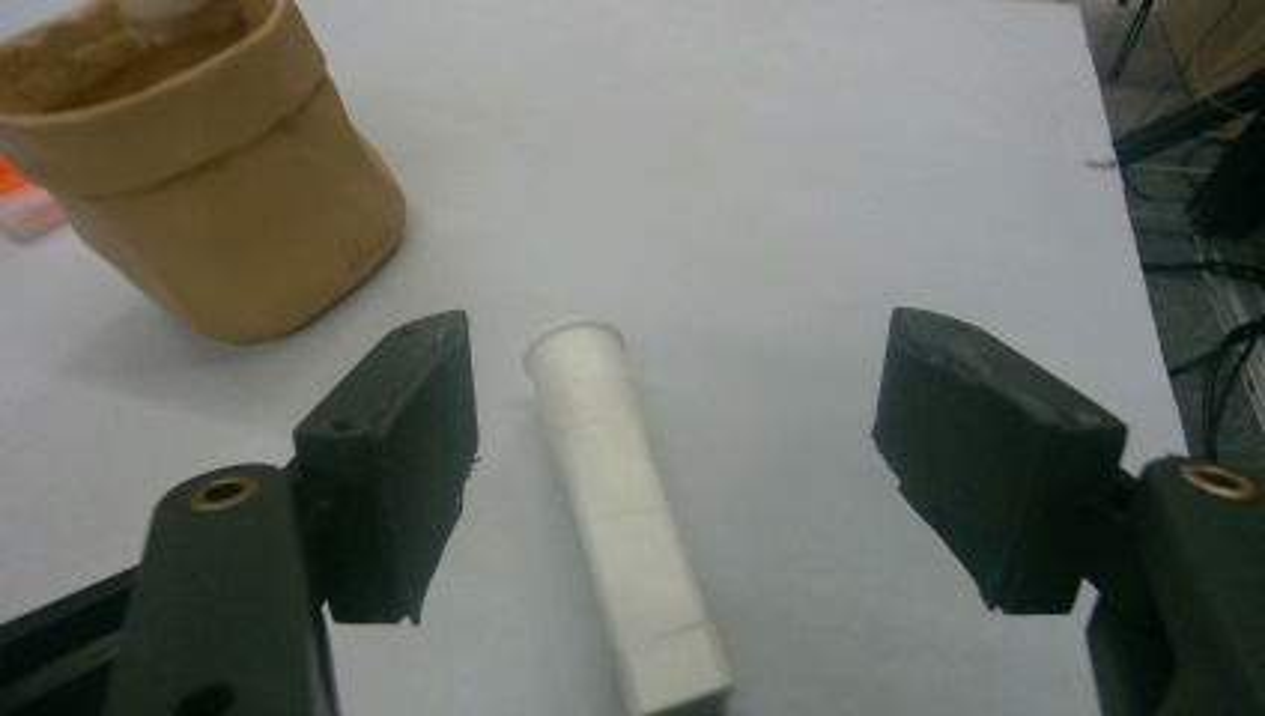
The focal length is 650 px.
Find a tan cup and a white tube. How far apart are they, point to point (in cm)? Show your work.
Tan cup: at (207, 165), depth ~ 15.1 cm
White tube: at (628, 523), depth ~ 13.2 cm
Difference in the image plane ~ 12.7 cm
Depth difference = 15.1 - 13.2 = 1.9 cm
Straight-line distance = sqrt(difference in the image plane**2 + depth difference**2) = sqrt(12.7**2 + 1.9**2) = 12.8 cm
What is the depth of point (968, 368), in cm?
8.3
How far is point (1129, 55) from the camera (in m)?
1.519
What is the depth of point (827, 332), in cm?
18.7
